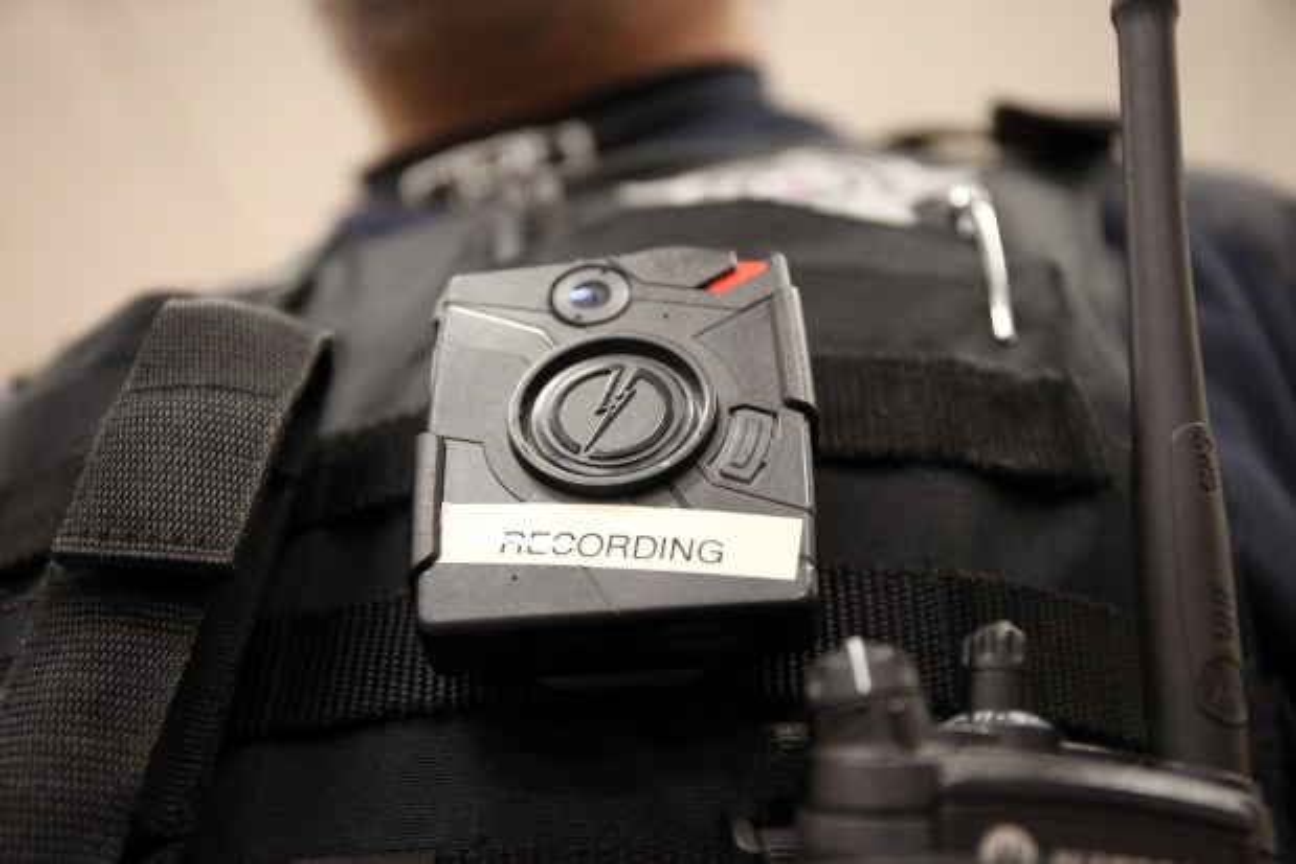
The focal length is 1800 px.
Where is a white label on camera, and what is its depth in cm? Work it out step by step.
Pixel: (622, 540)
Endpoints: (442, 532), (798, 549)
Size in pixels = sqrt((798 - 442)^2 + (549 - 532)^2) = 356 px
Physical size ≈ 6.1 cm
Depth = focal length * physical size / size in pixels = 1800 * 6.1 / 356 = 30.8 cm
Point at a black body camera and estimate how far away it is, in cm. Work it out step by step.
Pixel: (618, 467)
Endpoints: (518, 668), (723, 254)
Size in pixels = sqrt((723 - 518)^2 + (668 - 254)^2) = 462 px
Physical size ≈ 8.2 cm
Depth = focal length * physical size / size in pixels = 1800 * 8.2 / 462 = 31.9 cm
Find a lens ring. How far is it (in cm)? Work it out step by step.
Pixel: (589, 296)
Endpoints: (549, 302), (629, 287)
Size in pixels = sqrt((629 - 549)^2 + (302 - 287)^2) = 81 px
Physical size ≈ 1.5 cm
Depth = focal length * physical size / size in pixels = 1800 * 1.5 / 81 = 33.3 cm
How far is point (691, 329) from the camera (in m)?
0.338
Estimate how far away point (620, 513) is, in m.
0.312
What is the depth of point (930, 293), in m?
0.388
